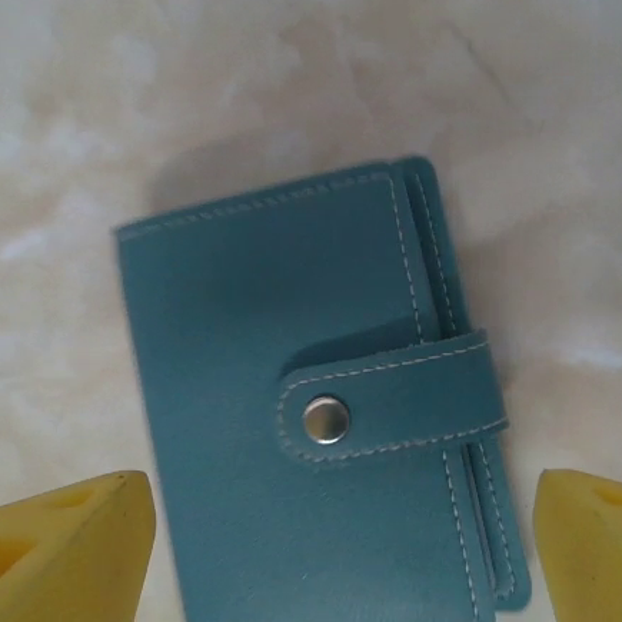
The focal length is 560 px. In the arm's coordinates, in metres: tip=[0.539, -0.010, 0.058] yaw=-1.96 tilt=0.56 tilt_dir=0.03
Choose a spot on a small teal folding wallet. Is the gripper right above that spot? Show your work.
Small teal folding wallet: at (326, 413)
Where the gripper would land: (371, 462)
Offset right in the picture ≈ -0.010 m
Offset up in the picture ≈ 0.010 m
Picture right, in the arm's axes = (cos(yaw), sin(yaw)) = (cos(-1.96), sin(-1.96)) = (-0.379, -0.925)
Picture up, in the arm's axes = (-sin(yaw), cos(yaw)) = (0.925, -0.379)
Move = offset right × picture right + offset up × picture up = -0.010 × (-0.379, -0.925) + 0.010 × (0.925, -0.379) = (0.013, 0.005) m
Target = tip + move = (0.539, -0.010) + (0.013, 0.005) = (0.552, -0.005) m
Distance to move = √(0.013² + 0.005²) = 0.014 m
Lined up (within 0.02 m)? 0.014 < 0.02, so yes
